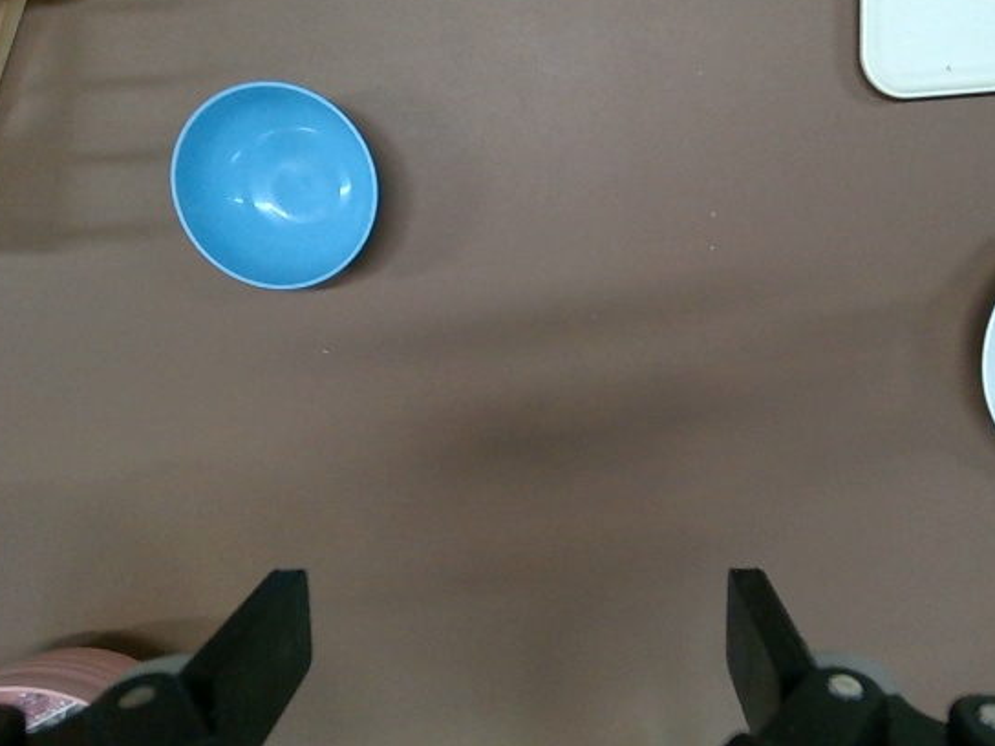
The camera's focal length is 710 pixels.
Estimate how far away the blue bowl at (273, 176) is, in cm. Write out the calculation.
Physical size ≈ 13.3 cm
Edges: (172, 185), (377, 185)
Apparent size = 377 − 172 = 205 px
Distance = focal length × physical size ÷ apparent size = 710 × 13.3 ÷ 205 = 46.1 cm
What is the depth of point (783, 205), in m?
0.52
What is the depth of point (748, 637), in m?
0.13
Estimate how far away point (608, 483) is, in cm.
56.3
